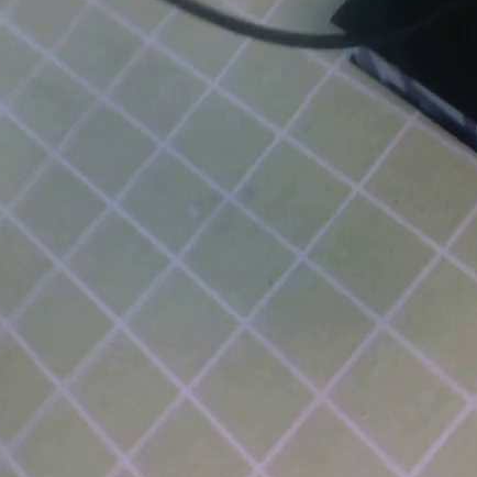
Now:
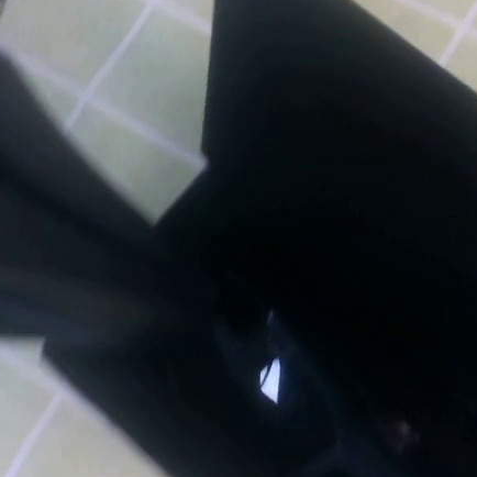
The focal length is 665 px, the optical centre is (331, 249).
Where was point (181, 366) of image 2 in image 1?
[421, 21]
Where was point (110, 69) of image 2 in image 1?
out of view
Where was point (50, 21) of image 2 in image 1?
out of view
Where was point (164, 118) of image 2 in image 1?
out of view
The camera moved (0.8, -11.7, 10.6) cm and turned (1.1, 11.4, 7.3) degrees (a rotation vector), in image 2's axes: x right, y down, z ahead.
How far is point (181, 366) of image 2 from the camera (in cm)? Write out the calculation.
Same point in image 1: (421, 21)
Lens distortion: small
Without the rotation = (421, 21) rotated by (-1.1, -11.4, -7.3) degrees = (260, 35)
Parallax in y = 35 − 366 = -331 px
Pixels from centre = 35 − 249 = -214 px
Depth = (focal length × move down − pixels from centre × move ahead) / parallax = (665 × (-11.7) − (-214) × 10.6) / (-331) = (-7780.5 − (-2268.4)) / (-331) = -5512.1 / (-331) = 16.7 cm
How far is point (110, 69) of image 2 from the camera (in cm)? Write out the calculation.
Same point in image 1: out of view, so can't triangulate
Depth ≈ 23.3 cm
